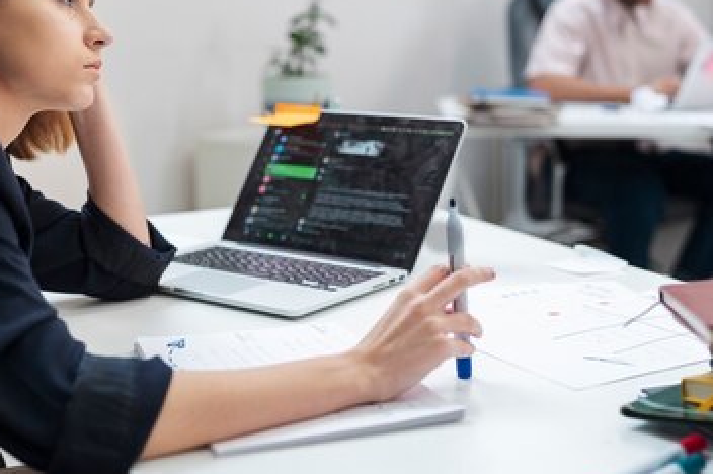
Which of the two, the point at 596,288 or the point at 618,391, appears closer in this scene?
the point at 618,391

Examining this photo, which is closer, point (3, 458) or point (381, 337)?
point (381, 337)

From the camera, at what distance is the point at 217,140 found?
3430 millimetres

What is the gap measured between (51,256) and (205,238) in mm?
400

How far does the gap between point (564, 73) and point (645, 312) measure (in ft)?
7.65

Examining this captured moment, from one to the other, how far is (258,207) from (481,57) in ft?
10.3

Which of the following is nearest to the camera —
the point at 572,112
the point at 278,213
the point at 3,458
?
the point at 3,458

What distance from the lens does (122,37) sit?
3.50 m

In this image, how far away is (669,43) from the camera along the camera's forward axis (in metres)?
3.66

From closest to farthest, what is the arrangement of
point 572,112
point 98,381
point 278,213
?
point 98,381
point 278,213
point 572,112

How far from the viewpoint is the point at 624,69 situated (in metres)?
3.61

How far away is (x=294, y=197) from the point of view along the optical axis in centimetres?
160

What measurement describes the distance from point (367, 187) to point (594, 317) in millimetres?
416

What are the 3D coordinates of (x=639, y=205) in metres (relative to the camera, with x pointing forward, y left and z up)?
(3.25, -0.88, 0.10)

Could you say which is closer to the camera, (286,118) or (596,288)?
(596,288)

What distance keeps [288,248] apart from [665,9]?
2.56 metres

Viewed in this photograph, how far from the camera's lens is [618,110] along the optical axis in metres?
3.12

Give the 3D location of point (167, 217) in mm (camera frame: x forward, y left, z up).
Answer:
(1928, 363, 37)

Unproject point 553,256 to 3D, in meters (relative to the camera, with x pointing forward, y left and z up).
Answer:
(1.61, -0.30, -0.03)

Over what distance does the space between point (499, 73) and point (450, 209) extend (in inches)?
142

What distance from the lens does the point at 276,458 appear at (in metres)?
0.87

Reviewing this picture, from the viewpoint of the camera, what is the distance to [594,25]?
358cm

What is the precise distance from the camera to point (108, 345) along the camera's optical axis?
118 centimetres
